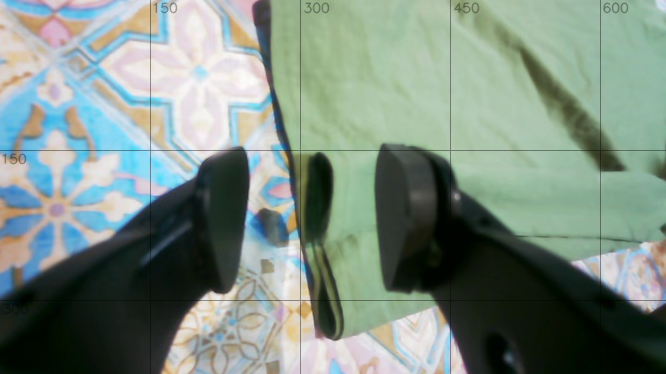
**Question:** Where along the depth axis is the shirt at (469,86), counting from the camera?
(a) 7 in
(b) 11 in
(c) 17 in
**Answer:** b

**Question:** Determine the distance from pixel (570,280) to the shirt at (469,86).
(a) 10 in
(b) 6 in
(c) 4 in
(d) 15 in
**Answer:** a

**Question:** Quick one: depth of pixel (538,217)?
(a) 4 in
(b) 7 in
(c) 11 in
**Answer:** c

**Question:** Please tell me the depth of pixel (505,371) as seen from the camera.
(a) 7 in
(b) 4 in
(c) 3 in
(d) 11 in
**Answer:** c

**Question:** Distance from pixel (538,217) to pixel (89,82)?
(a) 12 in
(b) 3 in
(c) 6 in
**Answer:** a

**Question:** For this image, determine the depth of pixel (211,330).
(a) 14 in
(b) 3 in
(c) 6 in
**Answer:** c

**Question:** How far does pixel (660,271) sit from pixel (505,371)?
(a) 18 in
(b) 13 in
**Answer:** a

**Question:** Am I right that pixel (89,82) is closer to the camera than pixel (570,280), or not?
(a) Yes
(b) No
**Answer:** b

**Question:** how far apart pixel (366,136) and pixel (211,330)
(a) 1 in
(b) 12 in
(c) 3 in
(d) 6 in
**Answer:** d

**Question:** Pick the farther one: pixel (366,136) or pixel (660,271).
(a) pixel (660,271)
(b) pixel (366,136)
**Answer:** a

